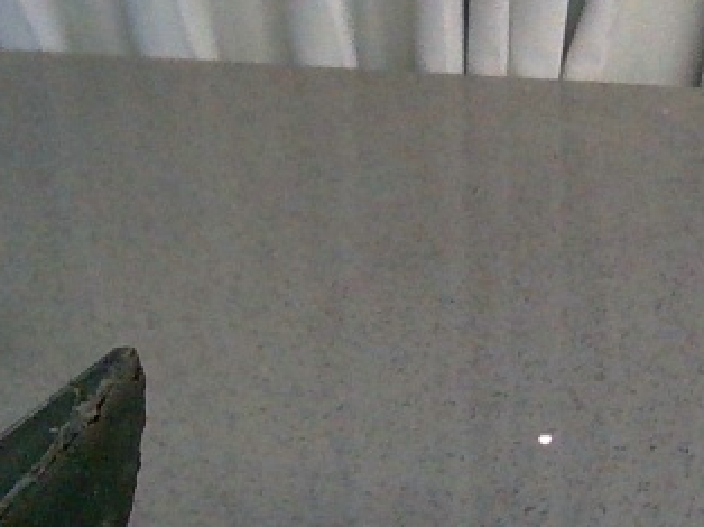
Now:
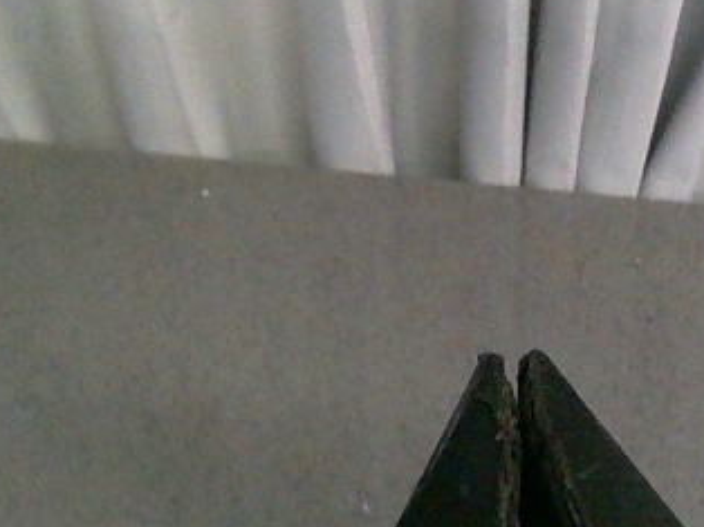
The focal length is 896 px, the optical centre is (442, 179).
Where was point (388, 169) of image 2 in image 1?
[352, 63]
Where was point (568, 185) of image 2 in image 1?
[501, 70]
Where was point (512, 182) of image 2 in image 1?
[455, 70]
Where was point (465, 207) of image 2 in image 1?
[415, 91]
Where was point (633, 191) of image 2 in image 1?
[555, 74]
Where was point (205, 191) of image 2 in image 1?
[198, 85]
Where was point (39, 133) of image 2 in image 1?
[60, 44]
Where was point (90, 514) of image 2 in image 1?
[101, 281]
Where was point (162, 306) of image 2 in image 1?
[160, 155]
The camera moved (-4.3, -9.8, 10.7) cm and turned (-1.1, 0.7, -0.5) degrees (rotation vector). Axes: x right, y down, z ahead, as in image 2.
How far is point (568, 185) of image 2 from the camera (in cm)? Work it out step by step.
Same point in image 1: (501, 70)
Lens distortion: small
Without the rotation = (501, 70) rotated by (1.1, -0.7, 0.5) degrees = (491, 53)
Disparity in y = 53 - 185 = -132 px
Pixels from centre = 53 - 179 = -126 px
Depth = (focal length * move down - pixels from centre * move ahead) / disparity = (896 * (-9.8) - (-126) * 10.7) / (-132) = (-8780.8 - (-1348.2)) / (-132) = -7432.6 / (-132) = 56.3 cm
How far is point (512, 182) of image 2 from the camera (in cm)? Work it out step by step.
Same point in image 1: (455, 70)
Lens distortion: small
Without the rotation = (455, 70) rotated by (1.1, -0.7, 0.5) degrees = (445, 53)
Disparity in y = 53 - 182 = -129 px
Pixels from centre = 53 - 179 = -126 px
Depth = (focal length * move down - pixels from centre * move ahead) / disparity = (896 * (-9.8) - (-126) * 10.7) / (-129) = (-8780.8 - (-1348.2)) / (-129) = -7432.6 / (-129) = 57.6 cm
